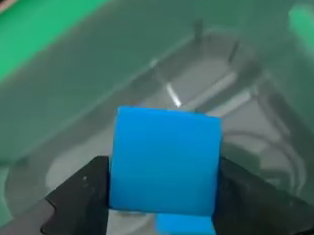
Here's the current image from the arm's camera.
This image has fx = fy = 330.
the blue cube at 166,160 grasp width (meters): 0.03
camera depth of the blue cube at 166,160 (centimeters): 9
